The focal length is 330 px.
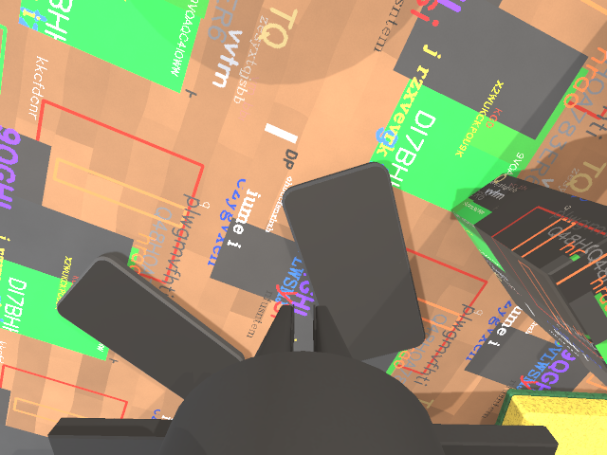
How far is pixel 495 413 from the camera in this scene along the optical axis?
0.979ft

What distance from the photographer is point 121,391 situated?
28.8 cm

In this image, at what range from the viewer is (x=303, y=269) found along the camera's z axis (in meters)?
0.249

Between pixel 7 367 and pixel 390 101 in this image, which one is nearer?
pixel 390 101

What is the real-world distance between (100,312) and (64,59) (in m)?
0.176

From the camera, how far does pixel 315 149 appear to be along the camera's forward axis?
21.9 cm

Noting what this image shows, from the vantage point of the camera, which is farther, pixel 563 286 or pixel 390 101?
pixel 390 101

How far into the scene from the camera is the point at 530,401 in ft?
0.903

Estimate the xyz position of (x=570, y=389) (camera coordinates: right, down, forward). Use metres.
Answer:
(0.236, 0.143, 0.289)

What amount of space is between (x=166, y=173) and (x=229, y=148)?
0.048 m

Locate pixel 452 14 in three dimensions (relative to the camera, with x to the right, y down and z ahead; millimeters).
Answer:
(88, -126, 193)

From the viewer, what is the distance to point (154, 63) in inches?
7.91

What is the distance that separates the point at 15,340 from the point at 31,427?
0.097 m

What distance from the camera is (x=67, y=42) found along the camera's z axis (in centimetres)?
19.7

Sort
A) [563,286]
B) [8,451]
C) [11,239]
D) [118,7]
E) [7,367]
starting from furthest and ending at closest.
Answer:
1. [8,451]
2. [7,367]
3. [11,239]
4. [118,7]
5. [563,286]

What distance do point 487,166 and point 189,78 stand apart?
0.204m

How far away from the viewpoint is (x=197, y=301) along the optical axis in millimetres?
258
